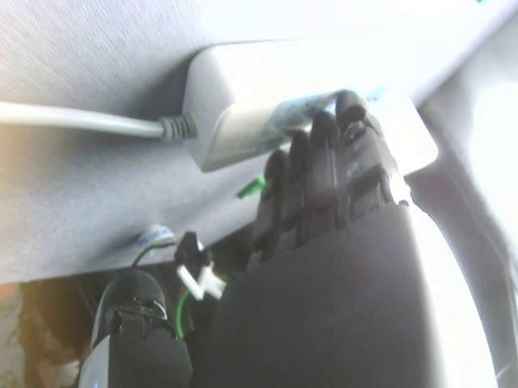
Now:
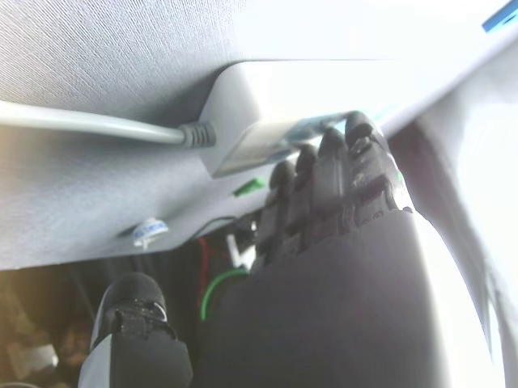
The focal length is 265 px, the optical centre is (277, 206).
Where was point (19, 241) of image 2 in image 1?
[23, 251]
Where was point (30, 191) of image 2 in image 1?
[21, 198]
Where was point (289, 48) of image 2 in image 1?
[260, 31]
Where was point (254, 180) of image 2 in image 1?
[256, 180]
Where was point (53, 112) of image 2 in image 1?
[20, 109]
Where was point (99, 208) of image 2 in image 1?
[98, 214]
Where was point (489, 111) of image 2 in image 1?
[496, 92]
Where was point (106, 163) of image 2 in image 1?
[92, 165]
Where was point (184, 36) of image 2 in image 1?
[141, 21]
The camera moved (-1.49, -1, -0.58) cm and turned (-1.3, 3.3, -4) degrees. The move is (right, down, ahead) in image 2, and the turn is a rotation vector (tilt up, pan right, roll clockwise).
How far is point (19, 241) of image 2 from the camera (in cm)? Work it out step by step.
Match in image 1: (23, 251)
Lens distortion: small
With the camera's turn undone = (23, 251) rotated by (1.3, -3.3, 4) degrees = (-10, 228)
Shift in x = -10 - 19 = -29 px
Pixels from centre = -10 - 277 = -287 px
Depth = (focal length × move right - pixels from centre × move ahead) / shift = (265 × (-1.49) - (-287) × (-0.58)) / (-29) = (-394.85 - 166.46) / (-29) = -561.31 / (-29) = 19.4 cm
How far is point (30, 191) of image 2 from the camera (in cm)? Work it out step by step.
Match in image 1: (21, 198)
Lens distortion: small
With the camera's turn undone = (21, 198) rotated by (1.3, -3.3, 4) degrees = (-9, 172)
Shift in x = -9 - 30 = -39 px
Pixels from centre = -9 - 277 = -286 px
Depth = (focal length × move right - pixels from centre × move ahead) / shift = (265 × (-1.49) - (-286) × (-0.58)) / (-39) = (-394.85 - 165.88) / (-39) = -560.73 / (-39) = 14.4 cm
